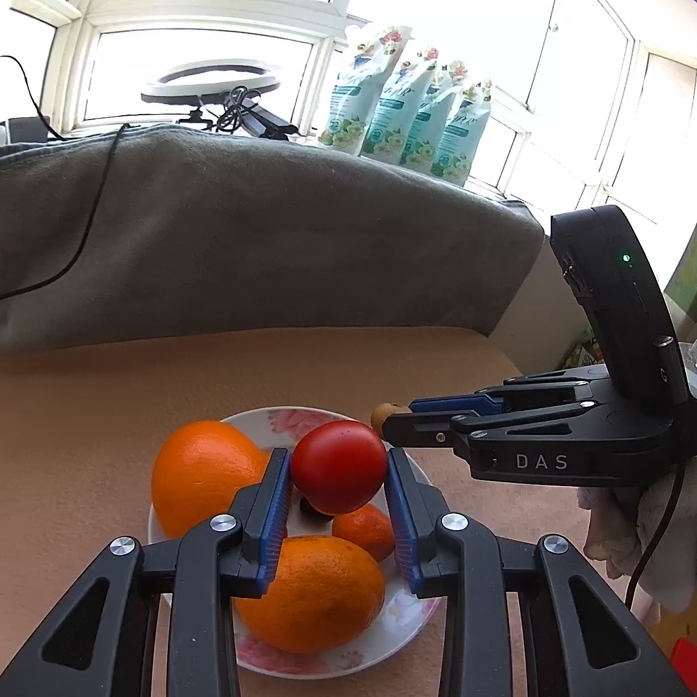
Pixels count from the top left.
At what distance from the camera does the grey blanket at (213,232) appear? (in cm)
Around 23.2 cm.

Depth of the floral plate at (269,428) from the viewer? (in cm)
Looks like 23.2 cm.

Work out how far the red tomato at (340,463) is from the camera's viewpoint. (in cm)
10.2 cm.

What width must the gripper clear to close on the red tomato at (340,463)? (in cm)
Something like 3.1 cm.

